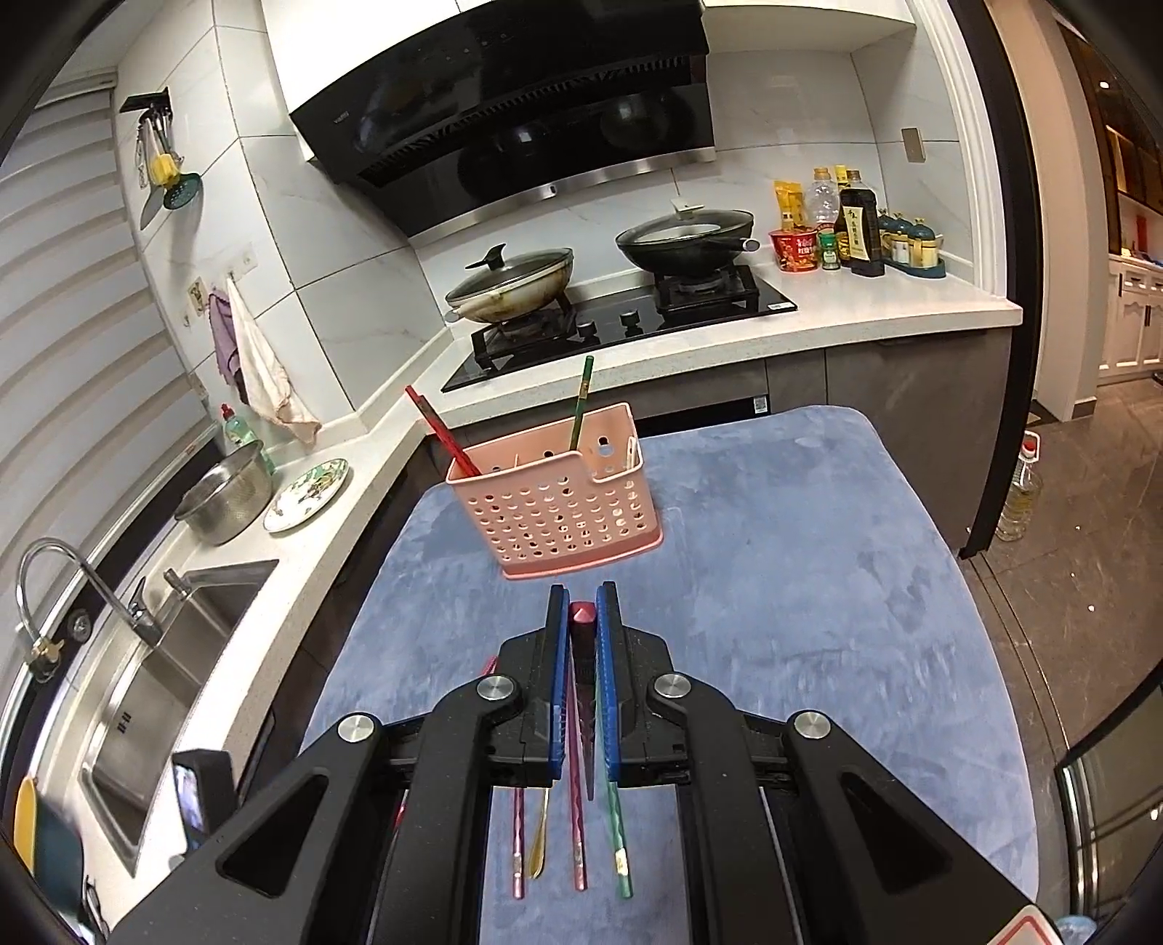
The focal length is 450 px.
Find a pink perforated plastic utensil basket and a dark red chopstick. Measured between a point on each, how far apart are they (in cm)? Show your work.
Pink perforated plastic utensil basket: at (551, 509), depth: about 43.8 cm
Dark red chopstick: at (442, 431), depth: about 45.0 cm
Difference across the image: about 14.0 cm
Depth difference = 45.0 - 43.8 = 1.2 cm
Straight-line distance = sqrt(difference across the image^2 + depth difference^2) = sqrt(14.0^2 + 1.2^2) = 14.1 cm
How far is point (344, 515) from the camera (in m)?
0.63
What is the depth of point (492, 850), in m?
0.26
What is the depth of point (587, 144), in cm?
87.6
